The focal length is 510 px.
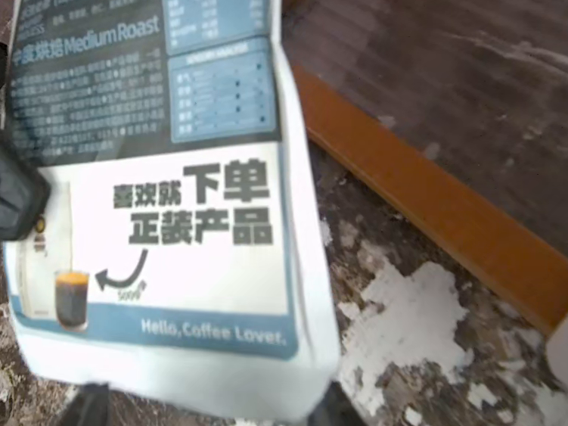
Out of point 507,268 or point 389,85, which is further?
point 389,85

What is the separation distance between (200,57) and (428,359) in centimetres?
13.4

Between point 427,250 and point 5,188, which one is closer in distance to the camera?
point 5,188

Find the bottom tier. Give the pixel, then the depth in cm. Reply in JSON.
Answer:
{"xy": [542, 30], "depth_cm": 21.9}

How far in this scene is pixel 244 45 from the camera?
11.1 centimetres

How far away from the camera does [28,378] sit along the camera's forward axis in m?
0.270

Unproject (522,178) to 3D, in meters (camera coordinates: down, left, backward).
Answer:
(-0.014, -0.085, -0.204)

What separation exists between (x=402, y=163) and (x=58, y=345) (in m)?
0.132

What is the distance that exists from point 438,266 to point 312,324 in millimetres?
111

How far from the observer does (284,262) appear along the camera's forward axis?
10.9 cm

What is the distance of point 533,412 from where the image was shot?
18.3cm

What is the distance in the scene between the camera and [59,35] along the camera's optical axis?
0.127 meters

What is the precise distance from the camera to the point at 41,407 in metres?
0.260

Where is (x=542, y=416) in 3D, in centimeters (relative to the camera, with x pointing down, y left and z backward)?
(5.5, -7.6, -18.2)

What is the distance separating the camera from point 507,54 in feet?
0.725

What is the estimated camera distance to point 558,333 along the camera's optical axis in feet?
0.529
